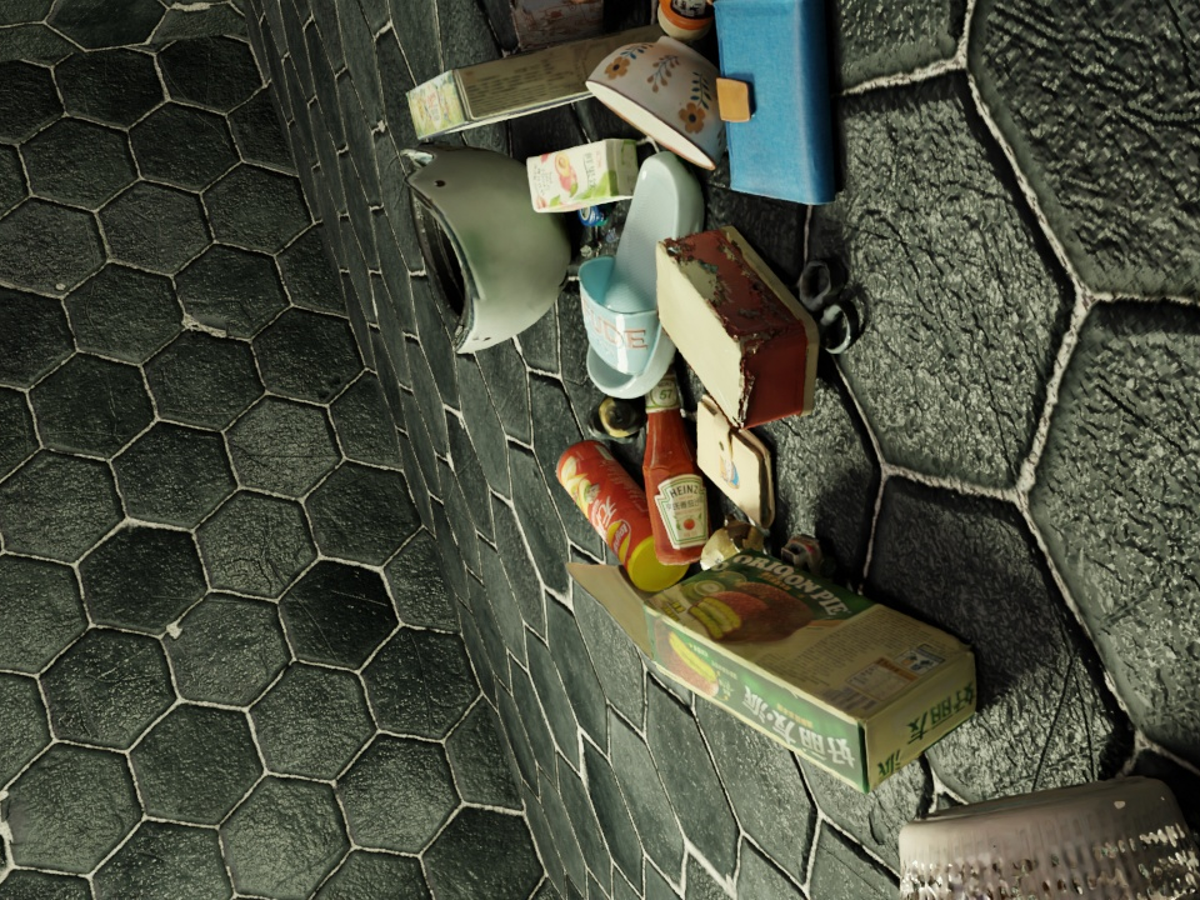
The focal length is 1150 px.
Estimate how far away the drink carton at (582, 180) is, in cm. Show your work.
Edge pixels: (528, 188), (638, 164)
Actual size ≈ 10.5 cm
Size in pixels = √((638 - 528)² + (188 - 164)²) = 113 px
Depth = focal length · actual size / size in pixels = 1150 · 10.5 / 113 = 106.9 cm
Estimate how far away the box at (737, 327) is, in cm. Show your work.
Edge pixels: (679, 237), (802, 414)
Actual size ≈ 16.3 cm
Size in pixels = √((802 - 679)² + (414 - 237)²) = 216 px
Depth = focal length · actual size / size in pixels = 1150 · 16.3 / 216 = 86.8 cm
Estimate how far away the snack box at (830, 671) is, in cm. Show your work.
Edge pixels: (675, 585), (942, 738)
Actual size ≈ 22.4 cm
Size in pixels = √((942 - 675)² + (738 - 585)²) = 308 px
Depth = focal length · actual size / size in pixels = 1150 · 22.4 / 308 = 83.6 cm
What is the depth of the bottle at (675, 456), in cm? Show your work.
Edge pixels: (661, 379), (690, 564)
Actual size ≈ 18.0 cm
Size in pixels = √((690 - 661)² + (564 - 379)²) = 187 px
Depth = focal length · actual size / size in pixels = 1150 · 18.0 / 187 = 110.7 cm
